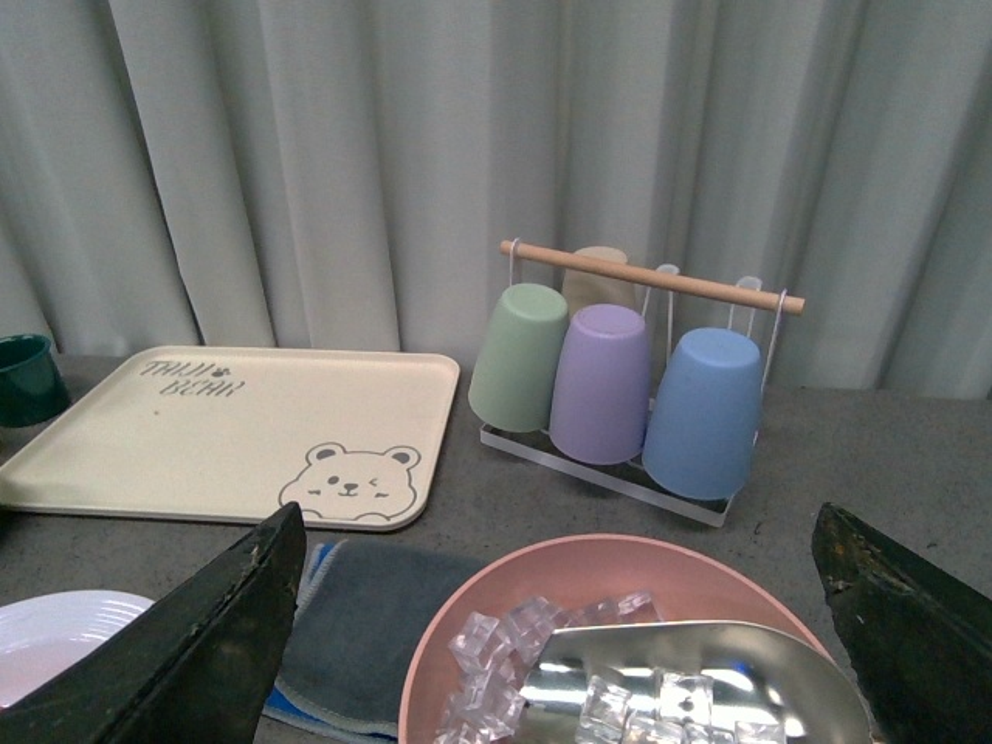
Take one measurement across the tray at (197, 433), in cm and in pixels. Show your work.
Physical size ≈ 39.0 cm
Opposite edges: (52, 425), (441, 444)
Apparent size = √((441 - 52)² + (444 - 425)²) = 389 px
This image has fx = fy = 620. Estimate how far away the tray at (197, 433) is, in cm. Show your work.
Distance = focal length × physical size / apparent size = 620 × 39.0 / 389 = 62.2 cm
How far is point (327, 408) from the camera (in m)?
0.629
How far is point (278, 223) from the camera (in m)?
0.640
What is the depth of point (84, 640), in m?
0.385
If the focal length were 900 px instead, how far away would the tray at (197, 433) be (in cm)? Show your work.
Distance = focal length × physical size / apparent size = 900 × 39.0 / 389 = 90.2 cm
